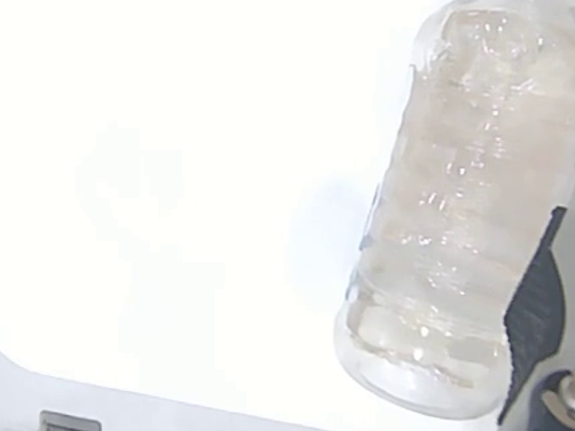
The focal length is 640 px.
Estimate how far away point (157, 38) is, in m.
0.30
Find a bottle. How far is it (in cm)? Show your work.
Pixel: (511, 66)
Opposite edges: (402, 121), (574, 179)
Span in pixels = sqrt((574 - 402)**2 + (179 - 121)**2) = 182 px
Actual span ~ 5.7 cm
Distance from the camera = focal length * actual span / span in pixels = 640 * 5.7 / 182 = 20.0 cm
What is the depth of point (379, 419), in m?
0.28
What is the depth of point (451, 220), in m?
0.21
